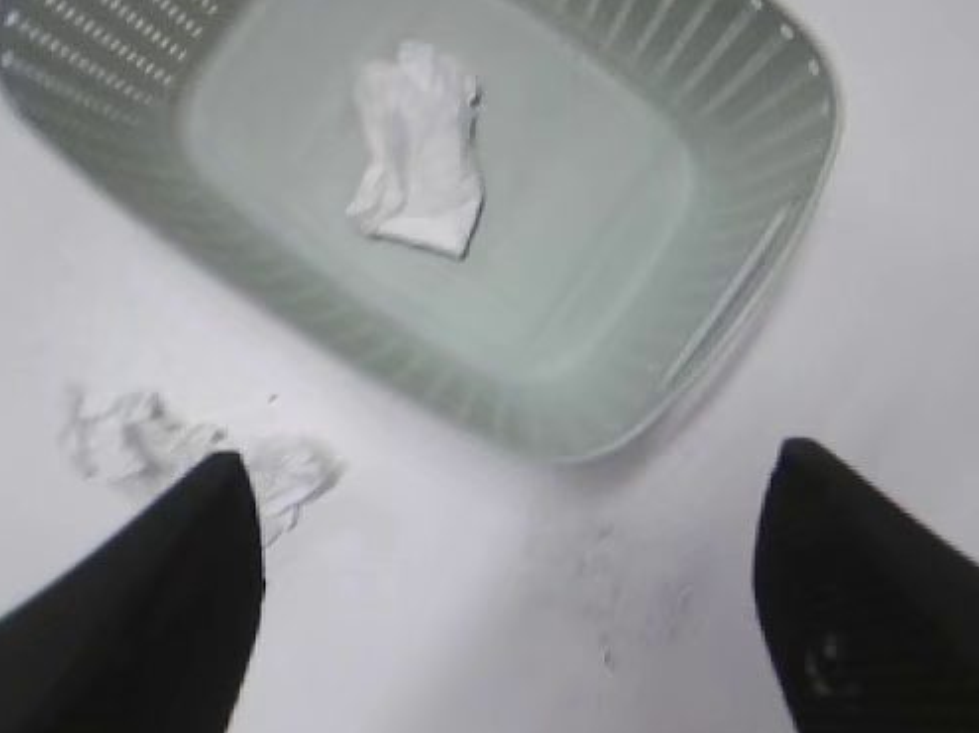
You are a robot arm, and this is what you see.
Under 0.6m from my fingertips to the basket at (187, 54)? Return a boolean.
True
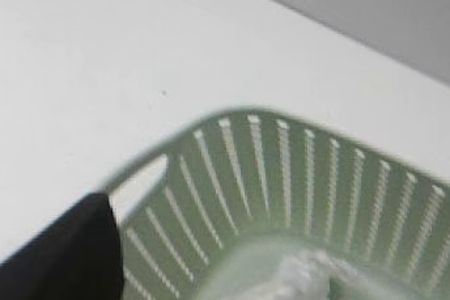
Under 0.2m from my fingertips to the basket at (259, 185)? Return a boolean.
True
